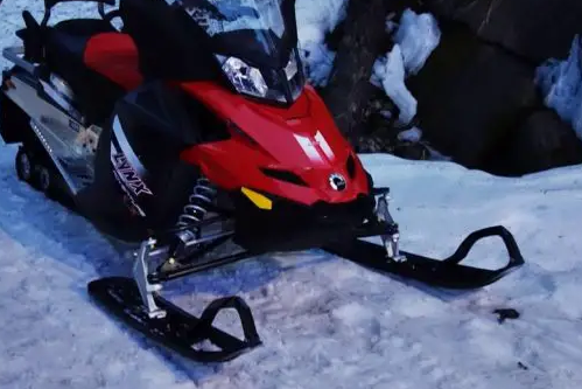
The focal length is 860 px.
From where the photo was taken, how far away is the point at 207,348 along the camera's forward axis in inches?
134

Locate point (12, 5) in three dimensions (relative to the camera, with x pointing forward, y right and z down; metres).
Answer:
(10.83, -3.66, -2.48)

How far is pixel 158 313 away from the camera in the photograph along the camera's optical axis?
138 inches

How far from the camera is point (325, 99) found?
22.2ft

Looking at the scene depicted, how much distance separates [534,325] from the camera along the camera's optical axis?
366 centimetres

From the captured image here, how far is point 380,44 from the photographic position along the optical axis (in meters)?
7.12

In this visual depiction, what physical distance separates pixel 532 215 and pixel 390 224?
1016 mm

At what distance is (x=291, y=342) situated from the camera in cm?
349

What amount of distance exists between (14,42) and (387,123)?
495 cm

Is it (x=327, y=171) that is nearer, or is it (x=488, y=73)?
(x=327, y=171)

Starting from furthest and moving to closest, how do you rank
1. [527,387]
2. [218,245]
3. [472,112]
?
[472,112]
[218,245]
[527,387]

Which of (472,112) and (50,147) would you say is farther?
(472,112)

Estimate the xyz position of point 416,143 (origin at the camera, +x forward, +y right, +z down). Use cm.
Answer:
(640, 90, -38)

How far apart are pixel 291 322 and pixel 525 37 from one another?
3.44m

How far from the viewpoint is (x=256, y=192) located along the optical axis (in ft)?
11.0

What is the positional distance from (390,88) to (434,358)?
12.2 feet

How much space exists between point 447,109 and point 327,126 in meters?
2.97

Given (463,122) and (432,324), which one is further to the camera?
(463,122)

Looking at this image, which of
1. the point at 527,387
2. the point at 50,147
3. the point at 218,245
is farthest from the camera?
the point at 50,147

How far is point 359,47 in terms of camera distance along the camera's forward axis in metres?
7.01

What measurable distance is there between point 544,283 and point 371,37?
355 centimetres

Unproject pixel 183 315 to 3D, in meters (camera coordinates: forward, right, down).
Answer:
(3.49, -0.43, 0.49)

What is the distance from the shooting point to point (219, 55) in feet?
11.5
